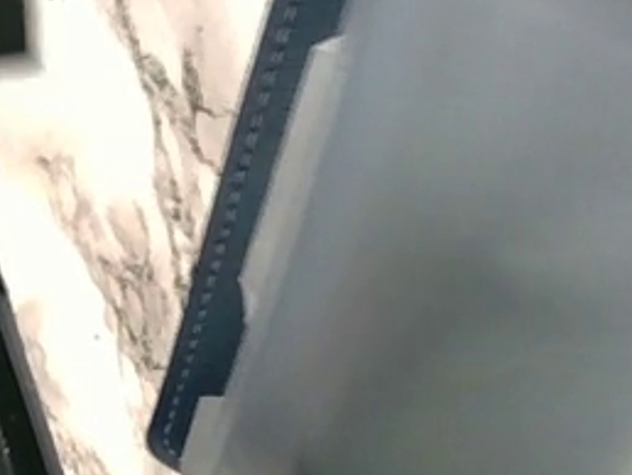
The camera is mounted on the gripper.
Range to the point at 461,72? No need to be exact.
I'd estimate 12 cm.
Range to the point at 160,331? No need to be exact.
I'd estimate 22 cm.
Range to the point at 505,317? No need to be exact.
I'd estimate 13 cm.
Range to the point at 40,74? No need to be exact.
I'd estimate 26 cm.
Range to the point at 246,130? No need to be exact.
I'd estimate 13 cm.
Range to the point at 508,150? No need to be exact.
I'd estimate 12 cm.
